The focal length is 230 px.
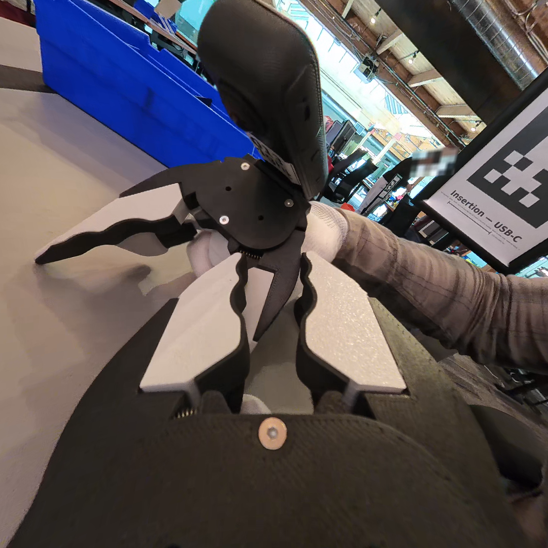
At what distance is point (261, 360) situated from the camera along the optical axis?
0.198 metres

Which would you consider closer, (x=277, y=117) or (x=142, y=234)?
(x=277, y=117)

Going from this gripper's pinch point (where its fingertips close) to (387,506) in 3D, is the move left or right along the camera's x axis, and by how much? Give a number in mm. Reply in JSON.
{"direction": "right", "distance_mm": 19}

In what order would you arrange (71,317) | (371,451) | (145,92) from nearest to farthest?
(371,451) < (71,317) < (145,92)

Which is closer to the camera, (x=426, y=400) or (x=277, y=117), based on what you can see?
(x=426, y=400)

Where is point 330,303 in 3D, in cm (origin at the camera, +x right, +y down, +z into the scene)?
(2.2, 1.1, 8.9)

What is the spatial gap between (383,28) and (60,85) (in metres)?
7.238

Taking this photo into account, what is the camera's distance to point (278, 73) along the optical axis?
0.231ft

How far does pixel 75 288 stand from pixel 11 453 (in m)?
0.090

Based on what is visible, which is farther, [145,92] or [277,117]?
[145,92]

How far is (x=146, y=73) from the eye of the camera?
26.7cm

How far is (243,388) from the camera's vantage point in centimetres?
16.9

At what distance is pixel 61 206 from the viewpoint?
189 millimetres

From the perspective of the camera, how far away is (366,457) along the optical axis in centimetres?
4.5

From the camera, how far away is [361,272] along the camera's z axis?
0.810ft

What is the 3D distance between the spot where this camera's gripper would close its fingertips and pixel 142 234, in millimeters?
99

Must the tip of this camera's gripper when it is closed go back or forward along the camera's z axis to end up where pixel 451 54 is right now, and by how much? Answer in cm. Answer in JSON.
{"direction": "forward", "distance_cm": 288.8}

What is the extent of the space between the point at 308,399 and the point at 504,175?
0.564 m

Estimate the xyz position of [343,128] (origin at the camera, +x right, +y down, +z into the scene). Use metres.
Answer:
(0.780, -1.630, 2.571)

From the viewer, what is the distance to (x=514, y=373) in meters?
3.442

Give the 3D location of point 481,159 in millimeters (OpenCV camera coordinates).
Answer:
(411, -226, 456)

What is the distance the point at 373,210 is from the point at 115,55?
325.7cm

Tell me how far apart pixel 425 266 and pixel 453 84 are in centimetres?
471.6

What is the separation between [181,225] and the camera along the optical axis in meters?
0.160

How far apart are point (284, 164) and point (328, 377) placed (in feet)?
0.341

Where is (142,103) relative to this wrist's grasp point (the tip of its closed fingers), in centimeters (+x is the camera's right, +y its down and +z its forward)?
(-16.4, -20.3, 14.5)

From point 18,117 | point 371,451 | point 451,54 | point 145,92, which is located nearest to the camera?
point 371,451
